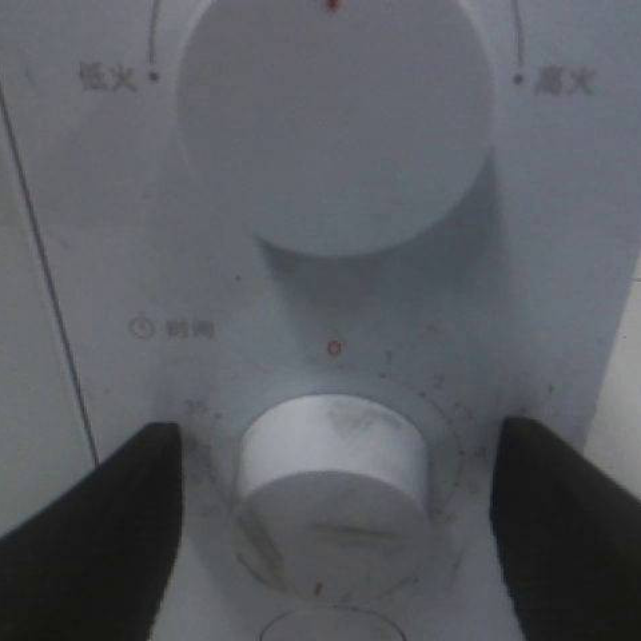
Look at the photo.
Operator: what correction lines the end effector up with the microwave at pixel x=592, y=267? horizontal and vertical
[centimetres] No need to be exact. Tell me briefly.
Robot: To aim the arm at the microwave at pixel x=592, y=267, jog it 4cm right and 4cm up.
